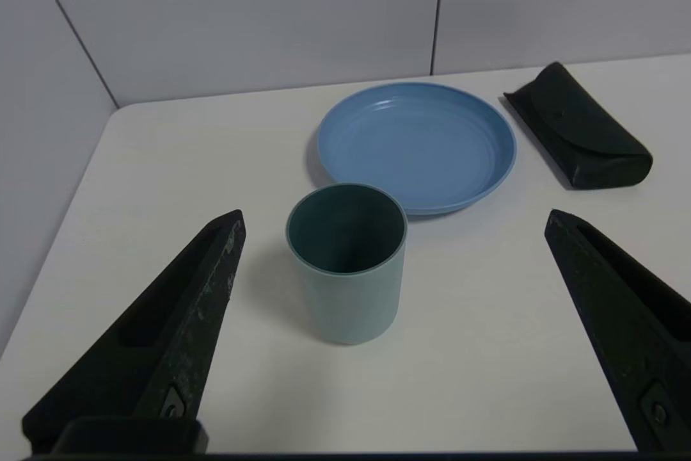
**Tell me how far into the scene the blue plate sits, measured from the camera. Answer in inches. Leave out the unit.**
17.4

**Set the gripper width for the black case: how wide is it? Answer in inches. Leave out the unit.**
2.8

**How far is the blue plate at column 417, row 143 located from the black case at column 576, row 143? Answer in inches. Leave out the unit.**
6.1

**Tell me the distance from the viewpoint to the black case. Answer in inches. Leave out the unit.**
15.5

